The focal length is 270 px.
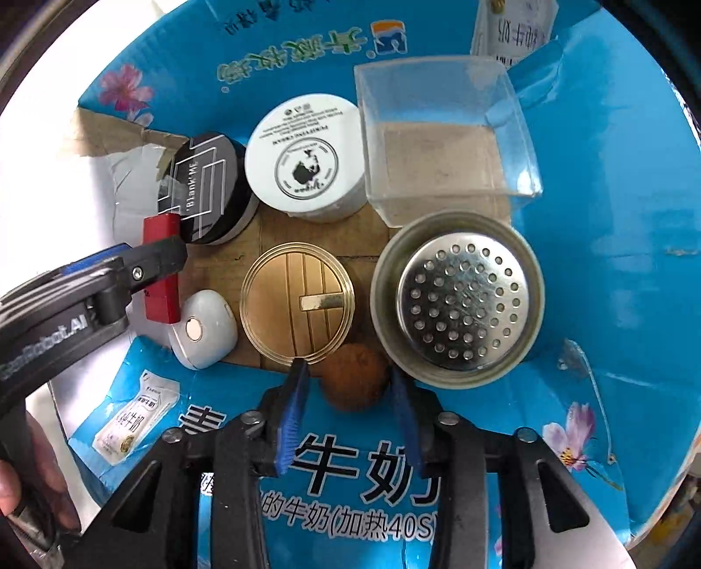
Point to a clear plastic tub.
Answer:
[443, 140]

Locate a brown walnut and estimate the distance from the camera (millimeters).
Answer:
(355, 376), 114 millimeters

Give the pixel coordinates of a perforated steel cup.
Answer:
[460, 301]

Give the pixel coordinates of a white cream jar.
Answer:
(306, 153)

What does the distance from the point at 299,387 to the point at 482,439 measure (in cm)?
6.7

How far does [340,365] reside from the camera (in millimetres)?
115

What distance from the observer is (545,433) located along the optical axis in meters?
0.088

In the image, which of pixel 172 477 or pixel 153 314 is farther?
pixel 153 314

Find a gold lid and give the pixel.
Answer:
(297, 301)

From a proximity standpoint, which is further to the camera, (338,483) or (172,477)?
(338,483)

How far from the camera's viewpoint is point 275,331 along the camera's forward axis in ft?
0.421

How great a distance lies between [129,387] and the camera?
127 millimetres

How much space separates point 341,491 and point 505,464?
0.069 metres

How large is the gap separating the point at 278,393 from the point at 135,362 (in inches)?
5.50

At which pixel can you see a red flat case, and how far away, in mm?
[162,300], 130 mm

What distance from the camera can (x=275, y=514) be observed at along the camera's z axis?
0.080 m

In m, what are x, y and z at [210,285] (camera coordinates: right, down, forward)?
(-0.096, -0.008, 0.165)

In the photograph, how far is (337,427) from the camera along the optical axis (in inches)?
4.86

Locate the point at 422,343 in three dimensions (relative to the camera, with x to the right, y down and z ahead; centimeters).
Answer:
(2.6, 1.7, 9.7)

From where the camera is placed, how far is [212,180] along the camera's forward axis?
0.126 metres

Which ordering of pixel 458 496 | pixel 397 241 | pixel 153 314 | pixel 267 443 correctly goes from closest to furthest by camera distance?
pixel 458 496 → pixel 267 443 → pixel 397 241 → pixel 153 314

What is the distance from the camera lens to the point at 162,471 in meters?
0.046

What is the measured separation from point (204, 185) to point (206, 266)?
0.059 meters
